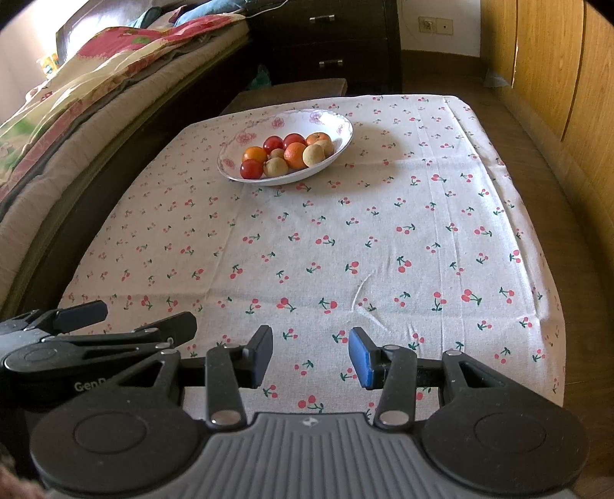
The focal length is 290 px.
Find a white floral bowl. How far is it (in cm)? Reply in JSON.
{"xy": [306, 122], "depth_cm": 40.5}
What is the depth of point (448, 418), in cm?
5.2
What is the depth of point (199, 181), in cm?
39.5
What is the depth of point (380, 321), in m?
0.23
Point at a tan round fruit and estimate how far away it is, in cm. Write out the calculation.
Position in the image: (276, 167)
Edges: (263, 168), (287, 165)
Span in pixels = √((287 − 263)² + (168 − 165)²) = 24 px
Actual span ≈ 2.9 cm
Depth = focal length × actual span / span in pixels = 290 × 2.9 / 24 = 35.0 cm
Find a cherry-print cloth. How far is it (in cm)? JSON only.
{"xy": [412, 241], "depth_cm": 26.3}
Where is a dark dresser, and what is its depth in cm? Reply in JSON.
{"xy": [350, 40], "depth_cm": 83.0}
